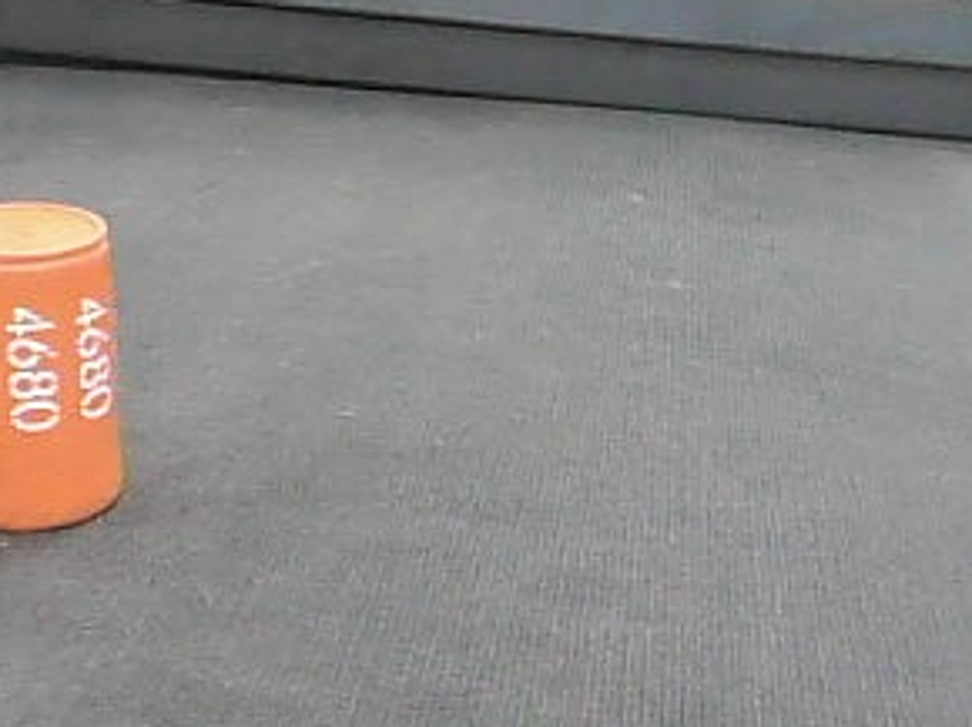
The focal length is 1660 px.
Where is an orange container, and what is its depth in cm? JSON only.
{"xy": [18, 273], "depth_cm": 42.0}
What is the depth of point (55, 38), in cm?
92.1
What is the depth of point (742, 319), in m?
0.64
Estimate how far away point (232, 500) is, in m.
0.47
